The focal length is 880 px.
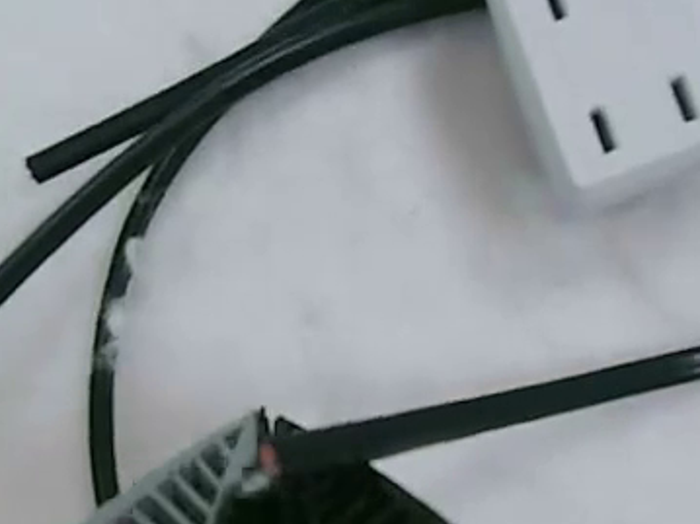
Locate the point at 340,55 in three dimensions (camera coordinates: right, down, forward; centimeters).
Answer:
(-0.2, -3.8, 16.3)

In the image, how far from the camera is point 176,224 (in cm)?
16.2

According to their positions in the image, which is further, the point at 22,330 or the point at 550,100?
the point at 22,330

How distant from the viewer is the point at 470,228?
15.0 cm

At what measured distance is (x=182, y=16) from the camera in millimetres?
171

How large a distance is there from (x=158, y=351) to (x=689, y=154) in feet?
0.307

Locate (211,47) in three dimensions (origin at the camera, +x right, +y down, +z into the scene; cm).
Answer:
(-2.6, -4.1, 16.8)

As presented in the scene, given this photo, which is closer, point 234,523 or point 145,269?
point 234,523

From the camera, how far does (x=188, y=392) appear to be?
6.05 inches

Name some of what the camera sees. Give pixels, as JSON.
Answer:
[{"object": "black cord", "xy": [574, 386]}]

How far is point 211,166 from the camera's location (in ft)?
0.536

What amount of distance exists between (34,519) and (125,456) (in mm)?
20

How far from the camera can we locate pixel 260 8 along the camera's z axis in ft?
0.550

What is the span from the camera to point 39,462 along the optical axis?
157 millimetres

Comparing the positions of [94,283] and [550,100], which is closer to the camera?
[550,100]

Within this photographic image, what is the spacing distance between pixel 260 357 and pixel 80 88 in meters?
0.066

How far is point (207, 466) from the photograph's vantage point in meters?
0.114
